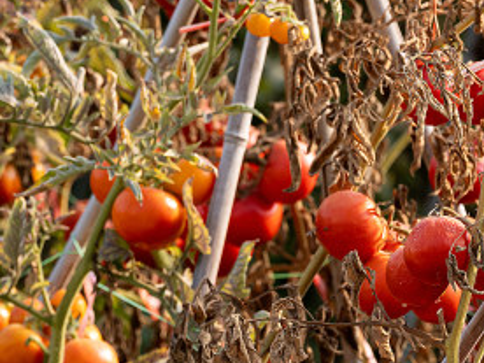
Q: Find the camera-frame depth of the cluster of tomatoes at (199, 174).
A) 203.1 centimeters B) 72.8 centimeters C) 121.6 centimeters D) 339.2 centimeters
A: A) 203.1 centimeters
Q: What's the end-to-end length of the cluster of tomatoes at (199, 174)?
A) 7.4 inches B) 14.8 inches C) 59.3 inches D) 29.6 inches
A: A) 7.4 inches
